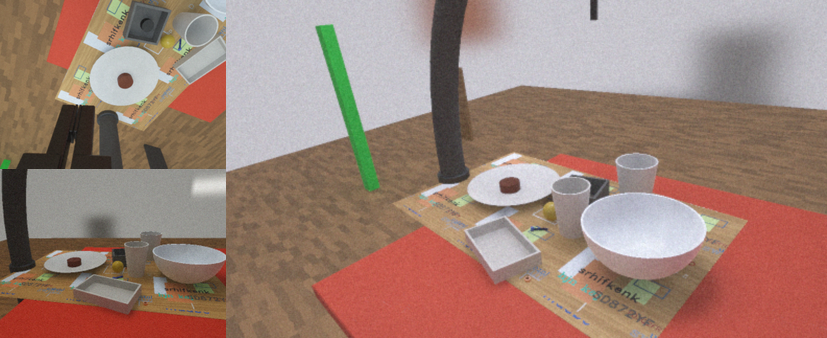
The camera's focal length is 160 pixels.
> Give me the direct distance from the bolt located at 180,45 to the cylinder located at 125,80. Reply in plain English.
The distance is about 20.1cm.
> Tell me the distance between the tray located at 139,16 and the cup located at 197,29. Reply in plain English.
Around 15.7cm, point to point.
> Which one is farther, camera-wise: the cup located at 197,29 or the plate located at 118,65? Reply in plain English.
The plate sits farther back.
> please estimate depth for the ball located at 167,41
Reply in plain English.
I'd estimate 46.2cm.
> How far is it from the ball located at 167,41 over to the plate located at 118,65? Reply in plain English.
Best guess: 16.3cm.
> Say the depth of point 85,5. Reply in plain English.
Roughly 42.3cm.
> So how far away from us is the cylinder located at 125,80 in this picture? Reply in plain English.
About 53.8cm.
